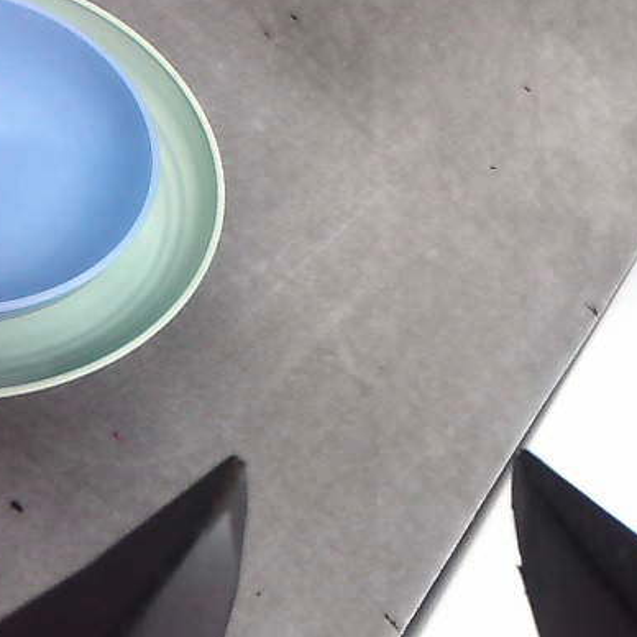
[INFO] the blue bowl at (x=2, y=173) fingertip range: 10.0 in
